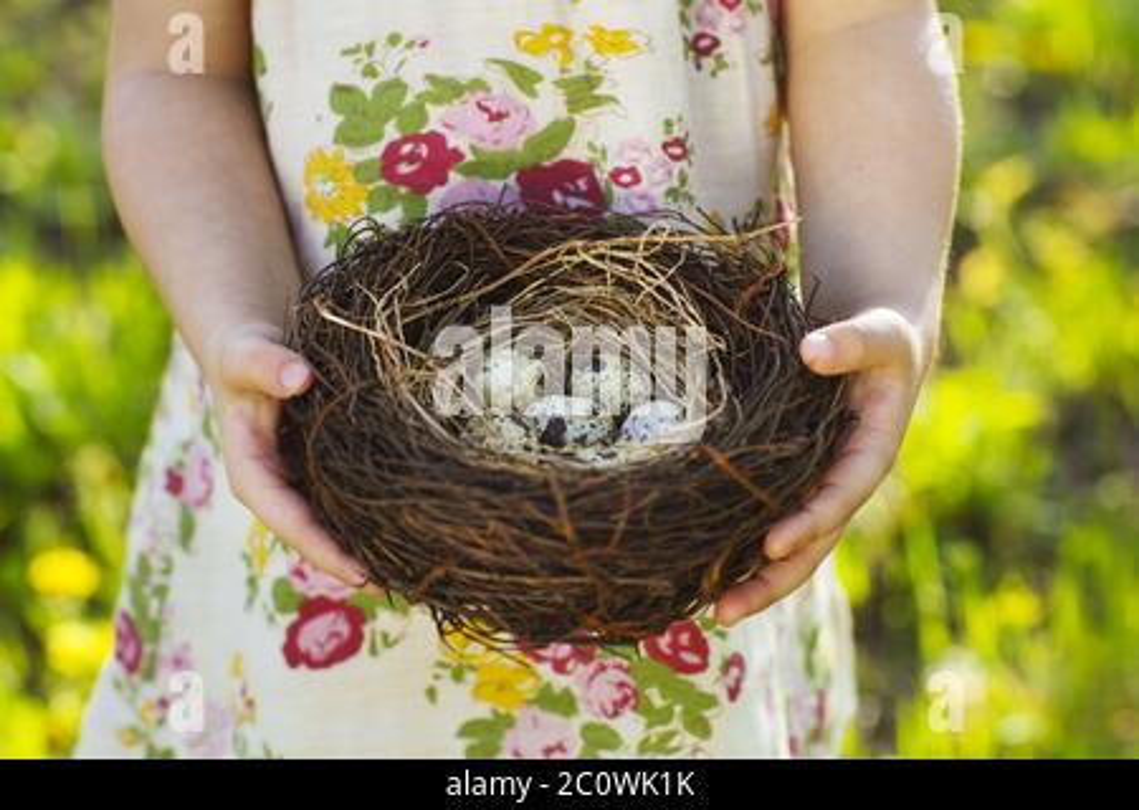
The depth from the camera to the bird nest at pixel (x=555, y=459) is 85.3 centimeters.
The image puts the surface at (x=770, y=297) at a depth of 89.7 centimeters.
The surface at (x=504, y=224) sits 91.2 centimeters from the camera.
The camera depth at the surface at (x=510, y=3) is 93.1 centimeters.
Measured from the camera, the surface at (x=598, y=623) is 83.0 centimeters away.
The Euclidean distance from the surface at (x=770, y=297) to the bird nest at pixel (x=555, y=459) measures 9.7 centimeters.
